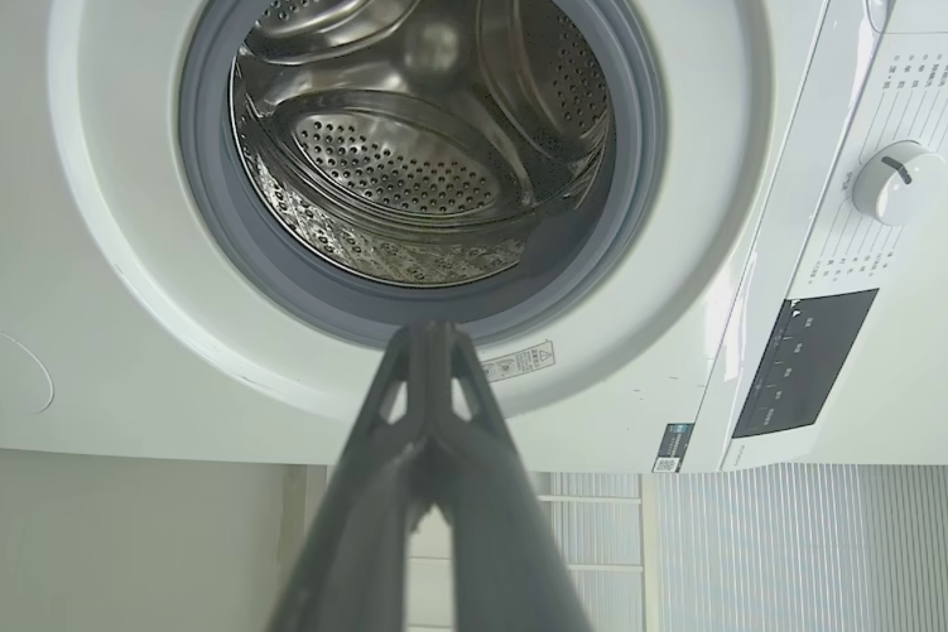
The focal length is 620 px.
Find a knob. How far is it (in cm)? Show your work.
Location: (901, 179)
Opposite edges: (878, 221), (921, 145)
Size in pixels = √((921 − 878)² + (221 − 145)²) = 87 px
Real size ≈ 5.8 cm
Depth = focal length × real size / size in pixels = 620 × 5.8 / 87 = 41.3 cm
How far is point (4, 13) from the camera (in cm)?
38.6
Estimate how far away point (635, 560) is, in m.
1.917
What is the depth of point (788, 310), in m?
0.499
